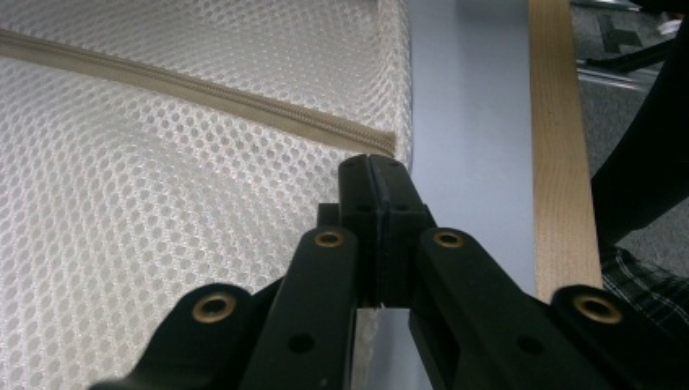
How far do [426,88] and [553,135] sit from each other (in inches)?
2.51

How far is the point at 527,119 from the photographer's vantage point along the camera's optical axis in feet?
0.441

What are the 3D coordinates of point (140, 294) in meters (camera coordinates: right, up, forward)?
(-0.054, -0.026, 0.092)

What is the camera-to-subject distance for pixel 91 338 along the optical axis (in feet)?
0.289

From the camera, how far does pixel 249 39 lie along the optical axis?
0.140 metres

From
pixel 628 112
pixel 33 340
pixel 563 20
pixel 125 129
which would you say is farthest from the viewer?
pixel 628 112

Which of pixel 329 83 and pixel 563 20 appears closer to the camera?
pixel 329 83

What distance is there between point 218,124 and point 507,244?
0.099 meters

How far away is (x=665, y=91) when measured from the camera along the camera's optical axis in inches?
8.40

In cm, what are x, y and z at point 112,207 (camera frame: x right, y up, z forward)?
(-6.8, -0.3, 10.3)

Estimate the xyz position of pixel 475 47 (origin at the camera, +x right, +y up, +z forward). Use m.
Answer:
(0.056, 0.063, 0.150)

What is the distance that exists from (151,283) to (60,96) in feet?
0.253

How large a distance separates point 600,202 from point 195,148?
0.318 meters

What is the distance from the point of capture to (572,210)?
0.453ft

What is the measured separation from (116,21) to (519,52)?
0.168 meters

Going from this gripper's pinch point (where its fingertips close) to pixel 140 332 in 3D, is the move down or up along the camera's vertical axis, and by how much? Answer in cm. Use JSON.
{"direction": "down", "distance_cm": 3.2}

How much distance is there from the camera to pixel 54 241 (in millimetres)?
99

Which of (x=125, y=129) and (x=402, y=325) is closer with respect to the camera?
(x=402, y=325)

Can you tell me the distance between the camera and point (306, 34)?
5.63 inches

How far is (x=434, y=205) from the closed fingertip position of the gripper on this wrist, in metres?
0.020

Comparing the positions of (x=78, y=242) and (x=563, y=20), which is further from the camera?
(x=563, y=20)

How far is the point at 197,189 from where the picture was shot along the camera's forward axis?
4.20 inches

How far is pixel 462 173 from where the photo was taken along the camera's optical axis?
121mm

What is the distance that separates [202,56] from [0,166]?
0.239 ft

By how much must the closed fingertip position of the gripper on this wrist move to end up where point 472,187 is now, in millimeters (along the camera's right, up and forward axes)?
(33, 5, 7)

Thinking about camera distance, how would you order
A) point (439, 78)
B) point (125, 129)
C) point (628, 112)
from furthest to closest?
point (628, 112) > point (439, 78) > point (125, 129)

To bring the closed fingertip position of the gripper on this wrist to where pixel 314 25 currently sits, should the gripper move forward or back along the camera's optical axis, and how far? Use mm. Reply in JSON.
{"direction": "forward", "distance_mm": 34}
